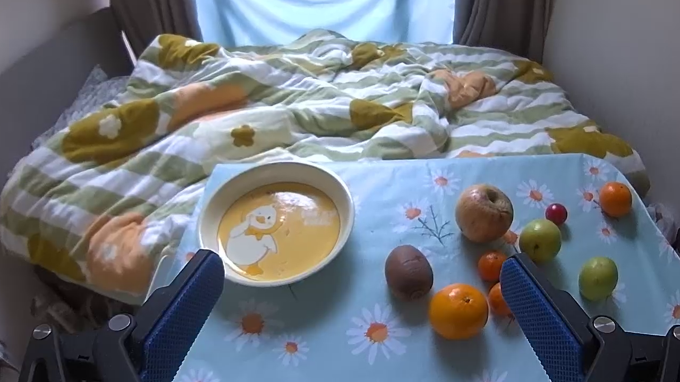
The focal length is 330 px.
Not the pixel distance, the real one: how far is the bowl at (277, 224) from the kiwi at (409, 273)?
18.2 cm

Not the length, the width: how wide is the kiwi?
I'd say 4.9 cm.

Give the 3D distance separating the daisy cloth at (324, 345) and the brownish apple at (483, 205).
roughly 22.7 cm

